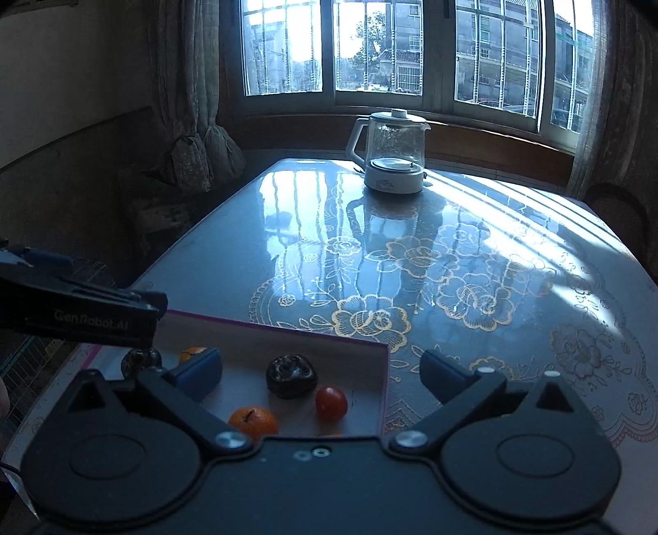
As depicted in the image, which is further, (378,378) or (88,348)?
(88,348)

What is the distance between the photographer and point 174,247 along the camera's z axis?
0.477 metres

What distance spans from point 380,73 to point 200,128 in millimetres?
803

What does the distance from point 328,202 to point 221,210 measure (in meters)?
0.217

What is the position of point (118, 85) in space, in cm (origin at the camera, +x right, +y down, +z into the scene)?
(-109.3, -104.5, 109.7)

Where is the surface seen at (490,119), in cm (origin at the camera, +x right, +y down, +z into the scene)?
(69.0, -67.5, 100.3)

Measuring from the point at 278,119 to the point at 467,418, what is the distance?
1335 mm

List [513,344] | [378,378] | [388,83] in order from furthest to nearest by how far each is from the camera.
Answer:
[388,83] → [513,344] → [378,378]

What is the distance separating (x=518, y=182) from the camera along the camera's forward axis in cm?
100.7

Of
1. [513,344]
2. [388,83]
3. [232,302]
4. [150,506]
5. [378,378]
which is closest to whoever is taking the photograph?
[150,506]

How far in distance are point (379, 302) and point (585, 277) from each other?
0.384 metres

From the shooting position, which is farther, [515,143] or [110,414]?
[515,143]

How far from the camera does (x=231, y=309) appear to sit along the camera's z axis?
354 mm

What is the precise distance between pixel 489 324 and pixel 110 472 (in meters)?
0.364

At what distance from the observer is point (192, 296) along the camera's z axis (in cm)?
37.4

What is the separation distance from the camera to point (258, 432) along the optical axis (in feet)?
0.655

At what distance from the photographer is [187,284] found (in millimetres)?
392

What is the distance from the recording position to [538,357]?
0.272m

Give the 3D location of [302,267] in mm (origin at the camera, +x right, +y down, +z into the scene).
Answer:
(-29, -19, 416)

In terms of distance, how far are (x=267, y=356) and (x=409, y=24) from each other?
136.7 centimetres

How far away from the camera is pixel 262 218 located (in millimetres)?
545

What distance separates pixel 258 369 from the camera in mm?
278
